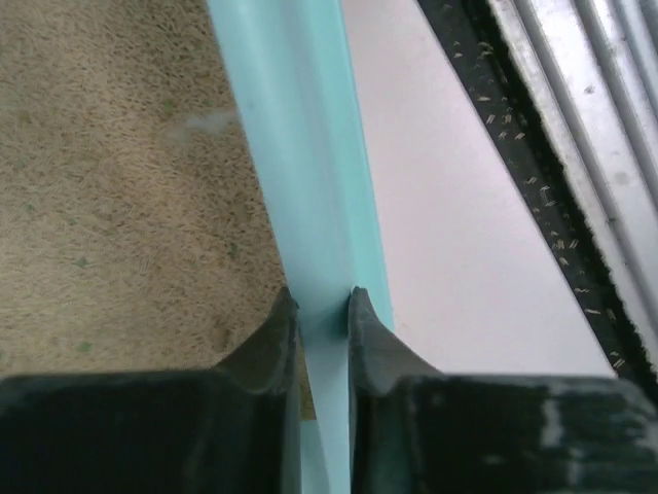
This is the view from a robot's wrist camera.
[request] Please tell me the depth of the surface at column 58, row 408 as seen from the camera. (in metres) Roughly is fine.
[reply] 0.03 m
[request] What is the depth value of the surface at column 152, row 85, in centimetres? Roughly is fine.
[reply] 24 cm
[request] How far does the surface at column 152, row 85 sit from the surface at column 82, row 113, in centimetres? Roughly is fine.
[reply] 5 cm
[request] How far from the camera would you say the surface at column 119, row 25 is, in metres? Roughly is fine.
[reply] 0.23 m
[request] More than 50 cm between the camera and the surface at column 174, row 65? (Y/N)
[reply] N
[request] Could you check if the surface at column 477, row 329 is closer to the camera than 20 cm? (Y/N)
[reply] N
